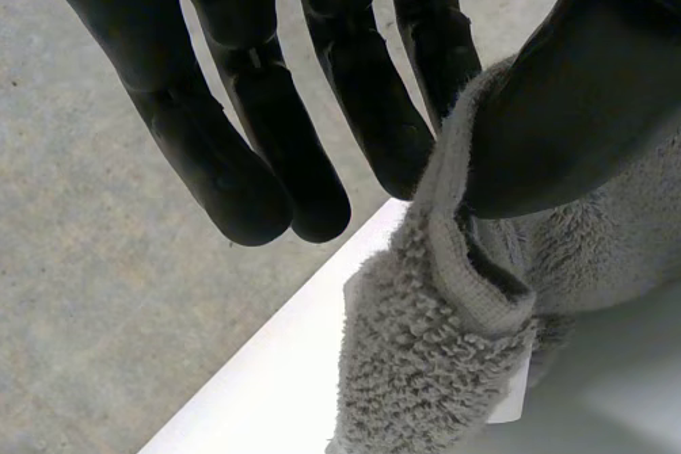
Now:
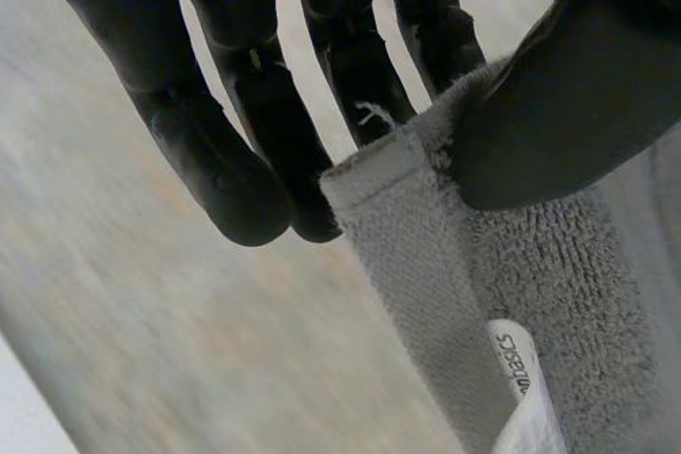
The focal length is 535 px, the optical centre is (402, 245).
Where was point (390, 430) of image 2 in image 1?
[82, 223]
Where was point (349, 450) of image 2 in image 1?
[41, 246]
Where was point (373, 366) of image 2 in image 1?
[53, 164]
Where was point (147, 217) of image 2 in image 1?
out of view
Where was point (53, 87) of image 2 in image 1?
out of view
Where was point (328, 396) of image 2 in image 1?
[7, 197]
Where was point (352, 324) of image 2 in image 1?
[20, 123]
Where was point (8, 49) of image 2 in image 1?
out of view
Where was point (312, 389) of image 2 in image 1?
out of view
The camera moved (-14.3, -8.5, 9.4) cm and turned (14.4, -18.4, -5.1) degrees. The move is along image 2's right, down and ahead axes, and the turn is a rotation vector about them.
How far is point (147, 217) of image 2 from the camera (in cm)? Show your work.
Match in image 1: out of view, so can't triangulate
Estimated depth: about 57.8 cm
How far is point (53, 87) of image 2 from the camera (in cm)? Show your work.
Match in image 1: out of view, so can't triangulate
Estimated depth: about 58.8 cm
